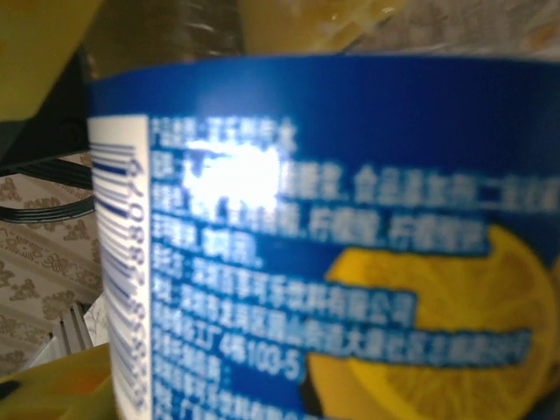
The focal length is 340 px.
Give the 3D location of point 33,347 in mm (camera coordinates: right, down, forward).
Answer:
(-496, 275, 673)

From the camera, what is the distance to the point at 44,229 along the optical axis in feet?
2.044

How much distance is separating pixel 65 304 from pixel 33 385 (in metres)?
0.756

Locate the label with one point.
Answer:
(350, 245)

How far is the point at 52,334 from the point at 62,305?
5.7 centimetres

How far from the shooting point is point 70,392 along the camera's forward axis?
0.062m

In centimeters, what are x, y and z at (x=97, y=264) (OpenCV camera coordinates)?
(-38.3, 11.4, 70.2)

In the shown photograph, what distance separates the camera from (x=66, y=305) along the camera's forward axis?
0.688m

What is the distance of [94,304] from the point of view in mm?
650

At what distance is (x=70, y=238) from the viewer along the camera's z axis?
0.656m

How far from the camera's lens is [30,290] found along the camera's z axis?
0.638m

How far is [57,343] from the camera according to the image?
641 millimetres

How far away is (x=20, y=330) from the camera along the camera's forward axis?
2.129ft
